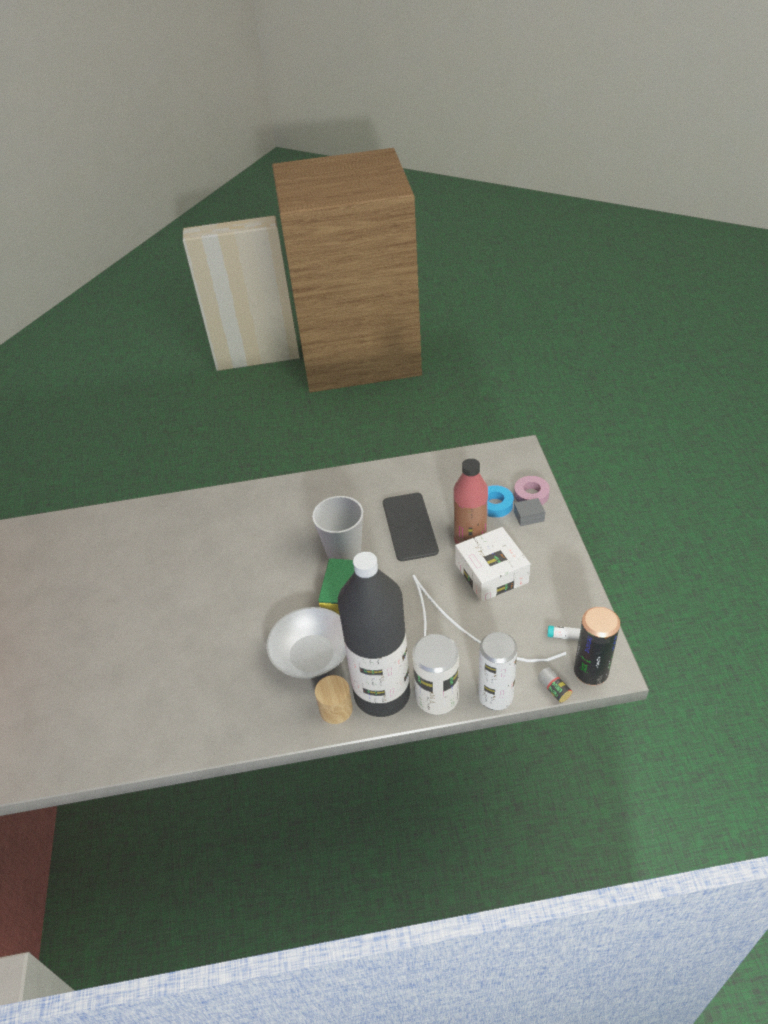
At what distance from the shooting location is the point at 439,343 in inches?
125.06

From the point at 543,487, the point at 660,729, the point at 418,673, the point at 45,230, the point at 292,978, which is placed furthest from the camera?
the point at 45,230

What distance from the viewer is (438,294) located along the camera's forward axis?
3.416m

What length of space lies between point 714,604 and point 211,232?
1.960 metres

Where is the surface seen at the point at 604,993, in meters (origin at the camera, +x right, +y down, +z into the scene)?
(0.293, 0.639, 1.107)

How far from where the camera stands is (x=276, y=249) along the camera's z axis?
9.317 ft

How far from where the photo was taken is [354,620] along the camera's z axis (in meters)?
1.093

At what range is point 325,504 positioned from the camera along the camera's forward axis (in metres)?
1.450

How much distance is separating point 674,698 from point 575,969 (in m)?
1.173

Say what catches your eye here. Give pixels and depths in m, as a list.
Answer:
- cylinder (334, 699): 1.222 m

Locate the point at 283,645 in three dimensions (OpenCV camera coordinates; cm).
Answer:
(-16.2, 21.5, 134.5)

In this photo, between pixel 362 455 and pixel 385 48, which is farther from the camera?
pixel 385 48

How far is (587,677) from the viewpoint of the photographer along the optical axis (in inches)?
49.40

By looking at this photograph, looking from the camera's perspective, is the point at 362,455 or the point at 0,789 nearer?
the point at 0,789

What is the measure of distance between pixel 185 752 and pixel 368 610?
39.0 centimetres

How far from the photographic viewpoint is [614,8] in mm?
3324

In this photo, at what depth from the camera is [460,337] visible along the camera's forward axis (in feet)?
10.481

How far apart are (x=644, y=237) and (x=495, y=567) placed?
9.032ft
